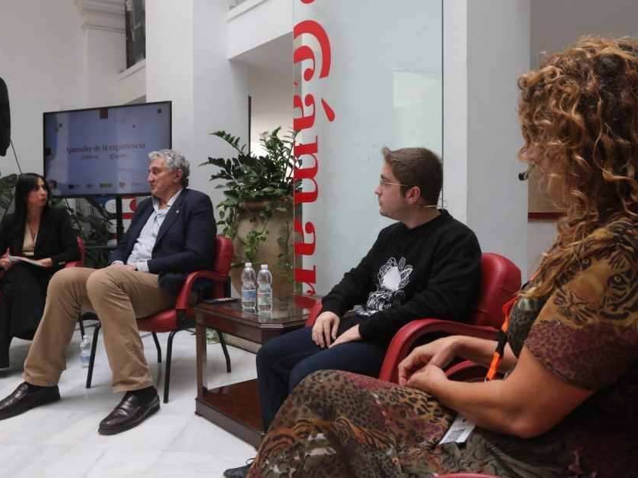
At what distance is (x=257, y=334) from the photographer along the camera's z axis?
2200mm

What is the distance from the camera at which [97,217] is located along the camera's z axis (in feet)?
19.9

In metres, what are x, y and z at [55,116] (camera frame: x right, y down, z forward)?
(-2.28, -1.06, 4.78)

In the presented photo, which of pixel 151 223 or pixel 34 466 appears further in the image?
pixel 151 223

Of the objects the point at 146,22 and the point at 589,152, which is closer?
the point at 589,152

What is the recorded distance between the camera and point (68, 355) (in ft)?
12.5

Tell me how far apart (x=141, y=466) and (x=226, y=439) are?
0.39 m

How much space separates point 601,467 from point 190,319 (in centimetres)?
234

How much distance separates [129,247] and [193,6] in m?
2.55

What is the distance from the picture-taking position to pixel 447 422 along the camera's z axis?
107cm

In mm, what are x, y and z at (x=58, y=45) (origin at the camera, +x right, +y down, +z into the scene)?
(-3168, -2356, 6737)

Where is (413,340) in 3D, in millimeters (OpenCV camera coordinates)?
(284, 306, 1668)

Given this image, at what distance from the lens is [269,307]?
8.14 ft

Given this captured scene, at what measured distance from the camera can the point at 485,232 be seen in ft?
8.38

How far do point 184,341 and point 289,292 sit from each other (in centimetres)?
97

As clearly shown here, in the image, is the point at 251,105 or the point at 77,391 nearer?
the point at 77,391

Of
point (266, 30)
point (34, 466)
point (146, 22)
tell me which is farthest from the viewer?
point (146, 22)

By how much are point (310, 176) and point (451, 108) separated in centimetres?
103

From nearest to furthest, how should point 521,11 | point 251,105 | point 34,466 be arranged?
point 34,466 → point 521,11 → point 251,105

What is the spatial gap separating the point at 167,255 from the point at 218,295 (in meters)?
0.35

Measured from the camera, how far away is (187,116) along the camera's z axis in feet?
15.8

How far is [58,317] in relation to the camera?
277 centimetres

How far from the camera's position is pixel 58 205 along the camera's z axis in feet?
17.3
